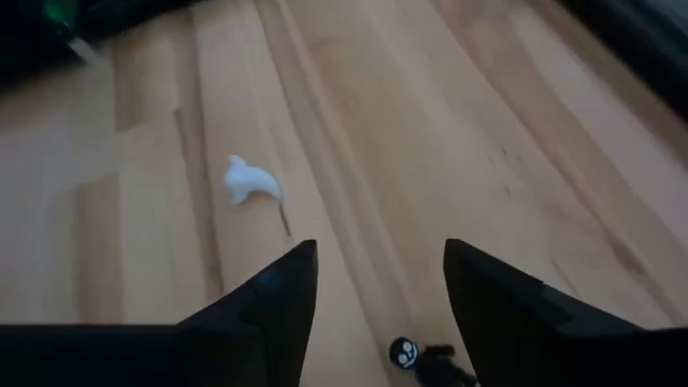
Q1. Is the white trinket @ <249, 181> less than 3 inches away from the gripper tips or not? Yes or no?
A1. No.

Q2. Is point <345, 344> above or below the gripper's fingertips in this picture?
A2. Point <345, 344> appears below the gripper's fingertips in the picture.

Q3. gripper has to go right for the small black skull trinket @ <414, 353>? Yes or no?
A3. Yes.

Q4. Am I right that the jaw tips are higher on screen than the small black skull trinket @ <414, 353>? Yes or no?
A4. Yes.

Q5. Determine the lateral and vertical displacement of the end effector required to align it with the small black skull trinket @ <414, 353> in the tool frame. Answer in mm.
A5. In the tool frame, pointing the fingers straight at the small black skull trinket @ <414, 353> calls for a shift of 18 millimetres to the right and 56 millimetres down.

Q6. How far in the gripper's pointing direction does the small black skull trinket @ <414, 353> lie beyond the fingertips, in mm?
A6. The small black skull trinket @ <414, 353> is 16 millimetres ahead.

